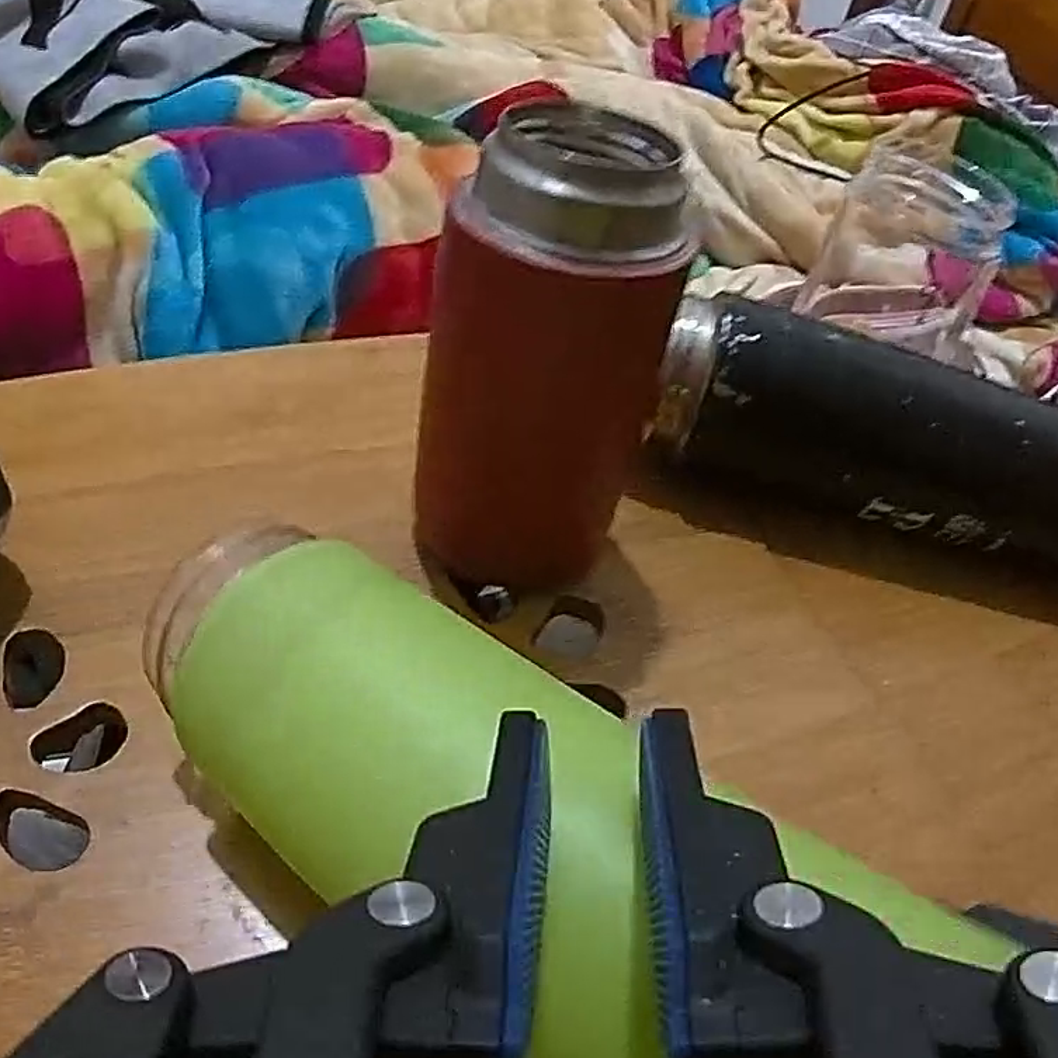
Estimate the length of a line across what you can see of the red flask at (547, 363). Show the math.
Real span ≈ 5.8 cm
Endpoints: (429, 334), (657, 390)
Apparent span = √((657 - 429)² + (390 - 334)²) = 235 px
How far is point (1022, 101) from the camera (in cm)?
79.8
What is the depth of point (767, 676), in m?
0.251
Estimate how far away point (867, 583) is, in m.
0.291
